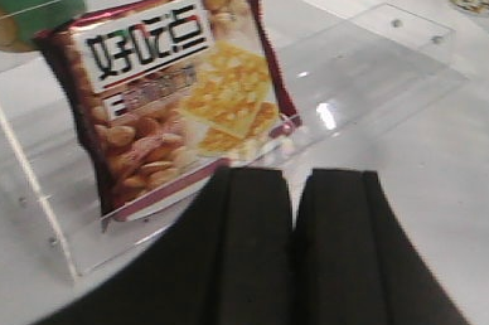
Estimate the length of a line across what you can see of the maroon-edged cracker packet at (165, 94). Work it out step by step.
True span ≈ 13.7 cm
Endpoints: (77, 129), (274, 53)
Span in pixels = √((274 - 77)² + (129 - 53)²) = 211 px
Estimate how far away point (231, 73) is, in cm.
39.0
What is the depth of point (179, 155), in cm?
37.2
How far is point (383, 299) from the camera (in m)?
0.08
